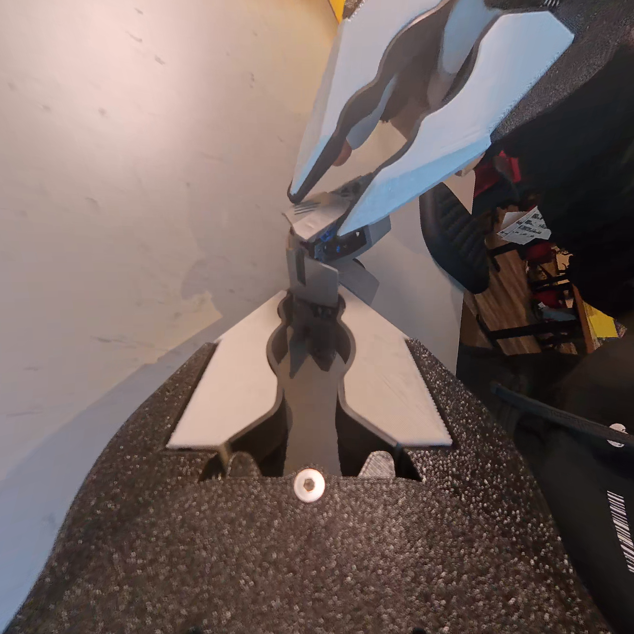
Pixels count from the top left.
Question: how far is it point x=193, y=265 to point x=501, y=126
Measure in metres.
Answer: Approximately 0.142 metres.

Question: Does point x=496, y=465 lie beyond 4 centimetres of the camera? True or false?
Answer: true

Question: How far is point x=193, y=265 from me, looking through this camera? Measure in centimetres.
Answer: 13.6 centimetres, roughly.

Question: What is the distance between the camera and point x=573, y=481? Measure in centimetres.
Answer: Estimated at 20.1 centimetres.

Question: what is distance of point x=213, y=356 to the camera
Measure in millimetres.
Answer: That's 89 millimetres.

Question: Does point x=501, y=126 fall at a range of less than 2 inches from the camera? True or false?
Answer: false

